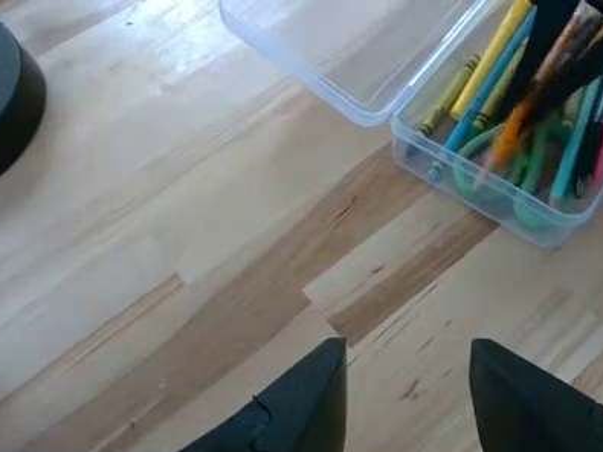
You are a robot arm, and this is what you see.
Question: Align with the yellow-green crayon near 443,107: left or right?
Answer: Right

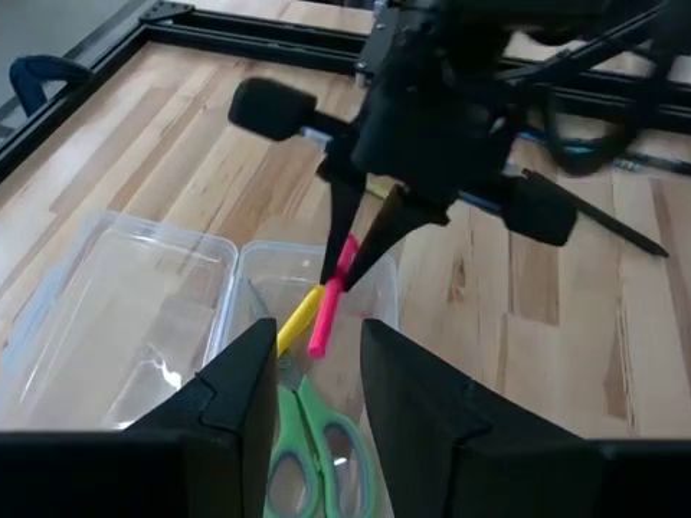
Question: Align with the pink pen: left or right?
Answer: Right

